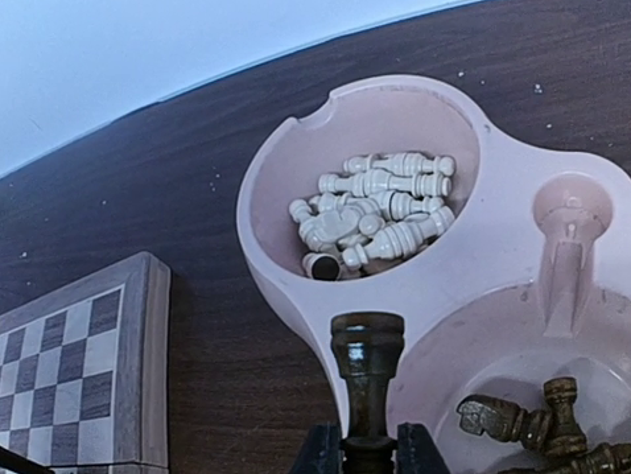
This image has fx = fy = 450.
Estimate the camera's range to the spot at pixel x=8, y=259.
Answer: It's 17.9 inches away.
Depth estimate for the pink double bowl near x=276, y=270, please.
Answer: The depth is 8.0 inches.
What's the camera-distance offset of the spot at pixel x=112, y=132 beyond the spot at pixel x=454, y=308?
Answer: Something like 13.0 inches.
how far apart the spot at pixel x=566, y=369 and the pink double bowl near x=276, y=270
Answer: roughly 5.4 inches
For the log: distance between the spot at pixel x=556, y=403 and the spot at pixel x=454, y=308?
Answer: Around 2.3 inches.
